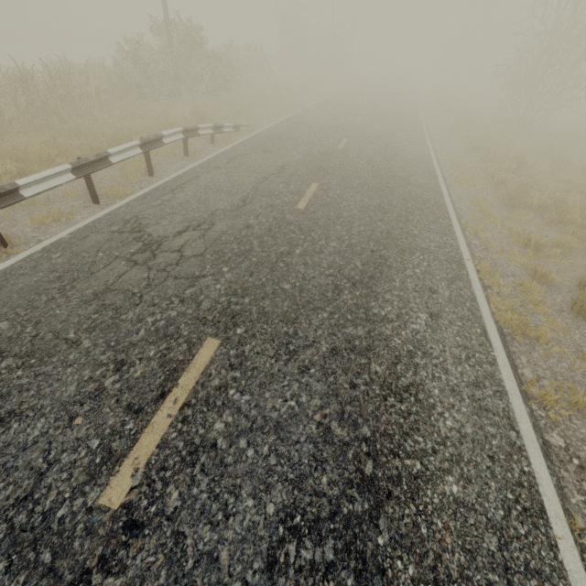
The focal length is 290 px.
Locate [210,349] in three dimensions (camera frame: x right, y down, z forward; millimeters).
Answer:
(-972, 661, 3438)

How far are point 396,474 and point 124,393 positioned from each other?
272 centimetres

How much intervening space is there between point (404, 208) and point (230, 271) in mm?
5003

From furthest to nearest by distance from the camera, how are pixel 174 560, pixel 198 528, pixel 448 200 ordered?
pixel 448 200, pixel 198 528, pixel 174 560

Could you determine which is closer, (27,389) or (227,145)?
(27,389)

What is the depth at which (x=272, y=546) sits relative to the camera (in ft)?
7.10

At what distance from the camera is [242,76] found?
22781 mm

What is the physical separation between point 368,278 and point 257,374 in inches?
101

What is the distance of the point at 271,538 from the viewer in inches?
86.4

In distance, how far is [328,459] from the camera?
267 centimetres

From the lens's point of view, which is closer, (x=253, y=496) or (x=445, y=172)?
(x=253, y=496)

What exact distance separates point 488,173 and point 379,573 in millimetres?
12595

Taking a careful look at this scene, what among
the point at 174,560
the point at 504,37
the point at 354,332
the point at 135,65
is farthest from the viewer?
the point at 504,37

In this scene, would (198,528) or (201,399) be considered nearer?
(198,528)

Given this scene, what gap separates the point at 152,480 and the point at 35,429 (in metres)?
1.21

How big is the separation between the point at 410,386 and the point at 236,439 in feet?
6.60

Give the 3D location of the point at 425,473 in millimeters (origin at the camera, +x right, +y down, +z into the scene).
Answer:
(1214, 1659, 2688)

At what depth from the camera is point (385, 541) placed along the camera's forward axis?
227 centimetres

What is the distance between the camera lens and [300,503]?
7.83 ft

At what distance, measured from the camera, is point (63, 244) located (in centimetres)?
492

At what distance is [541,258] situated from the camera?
21.1 ft

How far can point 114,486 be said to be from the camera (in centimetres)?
234

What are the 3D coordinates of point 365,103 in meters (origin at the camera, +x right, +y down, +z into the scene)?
(5.37, -14.01, 21.61)
